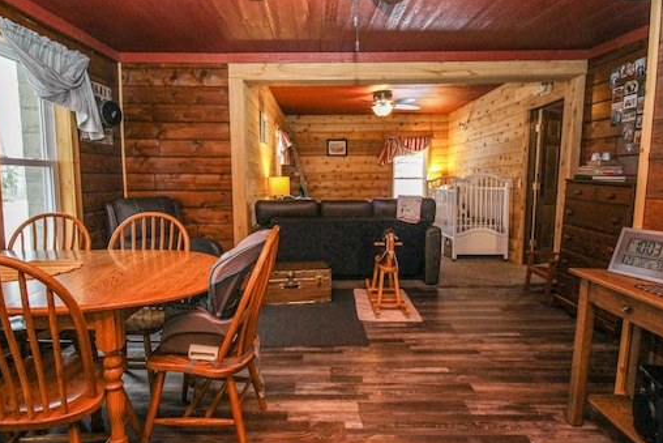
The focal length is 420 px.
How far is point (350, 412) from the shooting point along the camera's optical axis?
6.57 ft

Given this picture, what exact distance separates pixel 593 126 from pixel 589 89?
37cm

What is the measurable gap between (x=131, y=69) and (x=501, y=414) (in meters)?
4.21

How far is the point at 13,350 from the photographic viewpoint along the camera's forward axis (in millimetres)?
1156

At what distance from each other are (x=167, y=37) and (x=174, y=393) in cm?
293

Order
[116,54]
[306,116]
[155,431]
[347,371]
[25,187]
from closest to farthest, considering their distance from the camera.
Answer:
[155,431] < [347,371] < [25,187] < [116,54] < [306,116]

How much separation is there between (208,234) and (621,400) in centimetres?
360

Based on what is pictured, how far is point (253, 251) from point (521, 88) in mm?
5128

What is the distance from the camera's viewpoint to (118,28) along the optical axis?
3.35 meters

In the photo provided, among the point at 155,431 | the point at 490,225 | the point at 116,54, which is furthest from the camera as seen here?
the point at 490,225

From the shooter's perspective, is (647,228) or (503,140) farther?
(503,140)

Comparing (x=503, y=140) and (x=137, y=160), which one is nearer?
(x=137, y=160)

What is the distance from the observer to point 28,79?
283cm

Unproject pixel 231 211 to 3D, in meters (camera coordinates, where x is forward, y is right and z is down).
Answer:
(4.27, -1.03, -0.10)

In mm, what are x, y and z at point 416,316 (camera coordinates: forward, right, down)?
(3365, 688, 772)

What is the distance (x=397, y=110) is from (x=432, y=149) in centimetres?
118

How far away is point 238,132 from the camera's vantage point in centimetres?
418

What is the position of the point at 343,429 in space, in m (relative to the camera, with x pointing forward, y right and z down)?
(1.87, 0.06, 0.94)

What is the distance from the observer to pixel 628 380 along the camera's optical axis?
200cm

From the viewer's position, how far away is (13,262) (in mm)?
1077

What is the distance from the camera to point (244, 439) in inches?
64.7

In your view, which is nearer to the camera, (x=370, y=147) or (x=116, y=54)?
(x=116, y=54)

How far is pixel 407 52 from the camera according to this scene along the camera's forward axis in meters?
4.12
